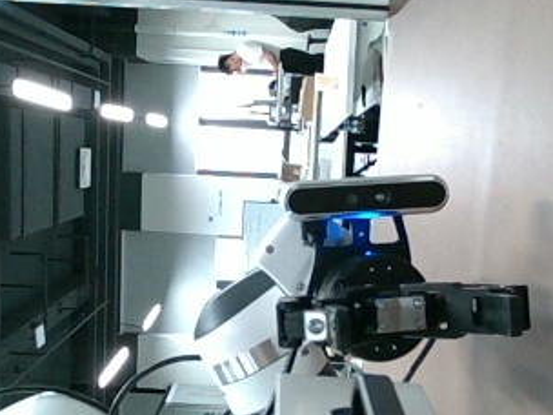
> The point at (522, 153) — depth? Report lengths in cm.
around 57.2 cm
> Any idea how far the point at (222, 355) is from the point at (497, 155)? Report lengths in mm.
around 309 mm
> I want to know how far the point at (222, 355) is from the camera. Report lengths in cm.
around 53.2 cm
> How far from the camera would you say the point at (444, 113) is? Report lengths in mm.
around 867 mm
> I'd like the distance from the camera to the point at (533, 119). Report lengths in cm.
around 54.9 cm
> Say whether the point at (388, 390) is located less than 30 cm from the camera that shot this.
yes
